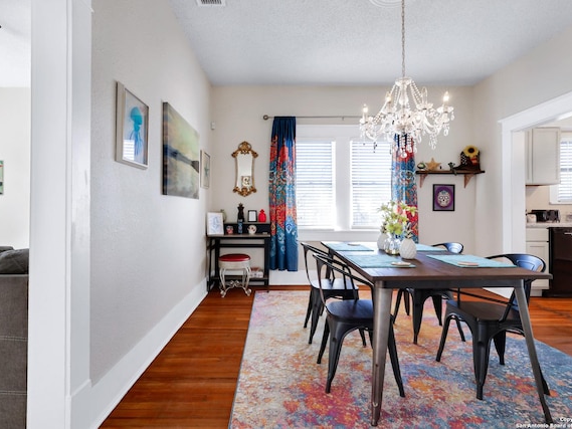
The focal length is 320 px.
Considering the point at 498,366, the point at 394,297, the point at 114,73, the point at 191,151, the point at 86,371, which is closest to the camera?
the point at 86,371

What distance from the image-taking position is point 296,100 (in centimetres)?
486

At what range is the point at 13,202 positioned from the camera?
4448mm

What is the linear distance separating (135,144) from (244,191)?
271 cm

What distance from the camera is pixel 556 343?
2782 millimetres

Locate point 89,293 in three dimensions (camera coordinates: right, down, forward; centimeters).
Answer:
(-100, 41, 160)

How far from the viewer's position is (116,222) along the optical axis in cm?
189

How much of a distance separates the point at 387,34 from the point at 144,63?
8.40 ft

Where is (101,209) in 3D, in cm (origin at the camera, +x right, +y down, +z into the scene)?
(-102, -3, 172)

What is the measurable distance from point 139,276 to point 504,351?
107 inches

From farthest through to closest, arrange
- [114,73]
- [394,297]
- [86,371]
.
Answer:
1. [394,297]
2. [114,73]
3. [86,371]

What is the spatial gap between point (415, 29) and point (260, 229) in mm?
3134

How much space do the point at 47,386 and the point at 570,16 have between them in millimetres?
5092

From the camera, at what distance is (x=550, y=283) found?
165 inches

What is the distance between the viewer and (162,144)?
2.68 m

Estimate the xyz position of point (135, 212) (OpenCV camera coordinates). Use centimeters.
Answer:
(-104, -1, 215)

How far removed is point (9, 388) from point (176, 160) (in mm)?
1994

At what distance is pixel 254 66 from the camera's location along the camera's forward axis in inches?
164

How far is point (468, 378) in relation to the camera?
2148 mm

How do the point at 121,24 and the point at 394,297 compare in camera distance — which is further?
the point at 394,297

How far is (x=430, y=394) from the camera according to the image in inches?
77.4

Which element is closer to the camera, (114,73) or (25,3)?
(114,73)

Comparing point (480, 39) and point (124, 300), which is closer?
point (124, 300)
